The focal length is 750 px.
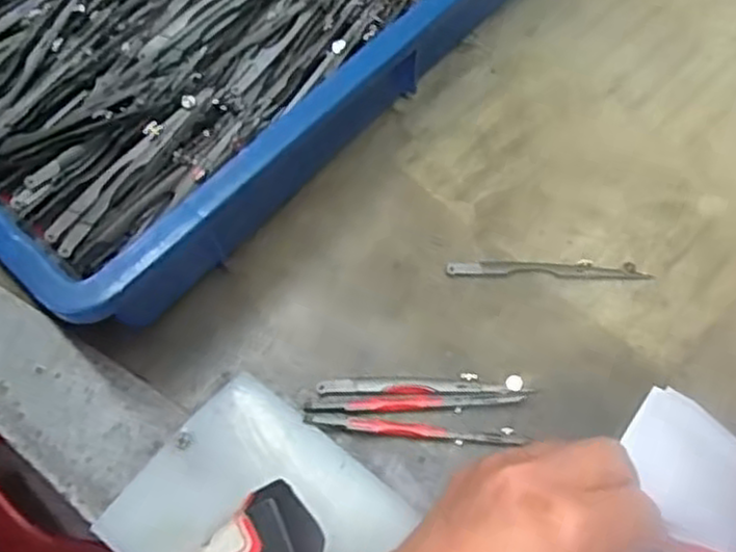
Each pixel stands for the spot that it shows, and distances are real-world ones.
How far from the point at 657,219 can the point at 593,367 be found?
96mm

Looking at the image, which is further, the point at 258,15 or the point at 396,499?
the point at 258,15

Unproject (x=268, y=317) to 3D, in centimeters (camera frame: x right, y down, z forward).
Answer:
(-5.0, 2.0, 40.2)

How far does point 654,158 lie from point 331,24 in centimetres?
20.3

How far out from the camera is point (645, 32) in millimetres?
463

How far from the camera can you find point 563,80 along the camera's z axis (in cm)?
45.4

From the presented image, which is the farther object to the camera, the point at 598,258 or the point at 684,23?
the point at 684,23

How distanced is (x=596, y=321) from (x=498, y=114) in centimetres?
14.0

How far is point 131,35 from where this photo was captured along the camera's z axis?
0.413 metres

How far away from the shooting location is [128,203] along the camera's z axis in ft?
1.260

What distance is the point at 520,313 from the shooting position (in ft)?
1.306

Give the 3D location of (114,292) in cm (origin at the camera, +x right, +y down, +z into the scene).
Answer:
(-10.6, 0.6, 33.5)

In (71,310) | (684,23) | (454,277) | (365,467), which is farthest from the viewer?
(684,23)

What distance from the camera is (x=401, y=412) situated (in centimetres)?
37.4

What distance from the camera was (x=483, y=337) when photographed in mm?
395

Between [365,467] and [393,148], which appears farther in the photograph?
[393,148]

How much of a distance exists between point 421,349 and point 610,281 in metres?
0.107

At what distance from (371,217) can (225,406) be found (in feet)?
0.407

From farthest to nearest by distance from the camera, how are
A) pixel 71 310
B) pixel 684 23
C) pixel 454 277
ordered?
pixel 684 23
pixel 454 277
pixel 71 310

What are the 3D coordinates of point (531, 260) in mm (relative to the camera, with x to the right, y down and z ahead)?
(90, -9, 406)

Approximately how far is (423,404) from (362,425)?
3.2 centimetres

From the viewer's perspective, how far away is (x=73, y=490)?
0.376 m

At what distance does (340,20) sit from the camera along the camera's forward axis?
16.19 inches
